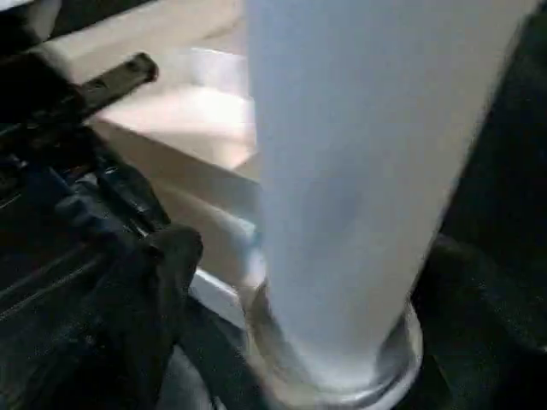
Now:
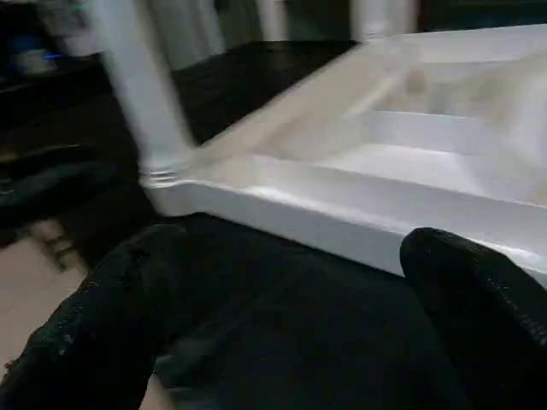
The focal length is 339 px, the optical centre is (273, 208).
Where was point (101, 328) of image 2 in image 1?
on the gripper
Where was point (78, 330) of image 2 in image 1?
on the gripper
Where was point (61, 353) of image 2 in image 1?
on the gripper
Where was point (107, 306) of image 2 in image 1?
on the gripper
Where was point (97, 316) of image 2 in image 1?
on the gripper
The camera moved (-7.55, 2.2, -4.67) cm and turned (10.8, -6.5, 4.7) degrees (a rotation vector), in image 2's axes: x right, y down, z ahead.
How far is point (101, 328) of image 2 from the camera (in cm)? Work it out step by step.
In image 1: it moves with the camera, so can't triangulate
Depth by eye ≈ 6.4 cm
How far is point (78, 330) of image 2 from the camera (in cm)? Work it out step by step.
In image 1: it moves with the camera, so can't triangulate
Depth by eye ≈ 6.0 cm
